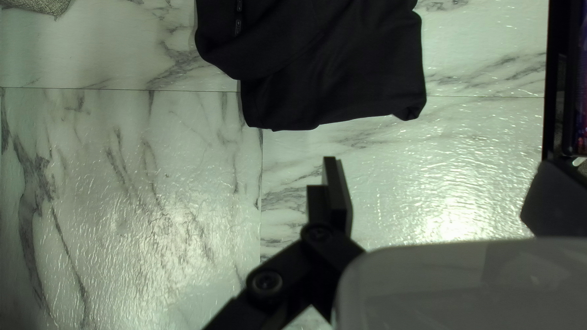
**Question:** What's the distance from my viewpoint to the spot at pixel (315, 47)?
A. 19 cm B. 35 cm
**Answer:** B. 35 cm

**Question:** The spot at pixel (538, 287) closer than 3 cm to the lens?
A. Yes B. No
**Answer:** B. No

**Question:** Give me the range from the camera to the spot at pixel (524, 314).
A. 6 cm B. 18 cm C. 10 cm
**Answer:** A. 6 cm

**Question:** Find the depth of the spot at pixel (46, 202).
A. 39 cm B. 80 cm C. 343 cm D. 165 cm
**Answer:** A. 39 cm

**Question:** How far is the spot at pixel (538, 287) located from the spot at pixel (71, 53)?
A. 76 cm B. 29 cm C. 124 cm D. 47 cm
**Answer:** D. 47 cm

